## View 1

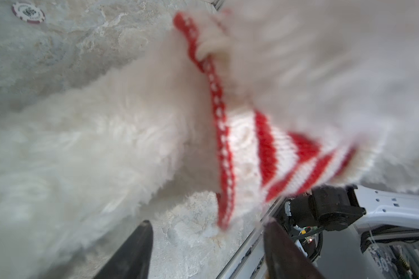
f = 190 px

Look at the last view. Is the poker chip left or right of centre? left
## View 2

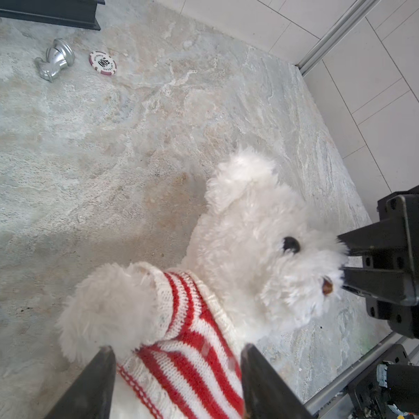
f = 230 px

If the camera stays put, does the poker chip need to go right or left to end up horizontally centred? right
